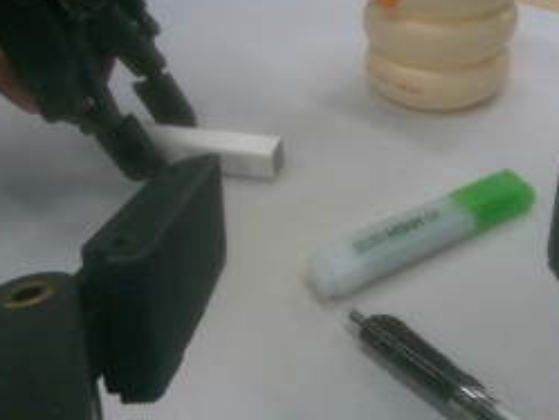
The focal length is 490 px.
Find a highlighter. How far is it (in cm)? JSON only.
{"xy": [420, 232], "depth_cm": 22.8}
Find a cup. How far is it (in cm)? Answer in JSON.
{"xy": [443, 16], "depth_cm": 28.9}
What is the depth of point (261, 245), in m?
0.247
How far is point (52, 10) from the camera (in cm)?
22.0
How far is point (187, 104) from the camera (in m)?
0.314
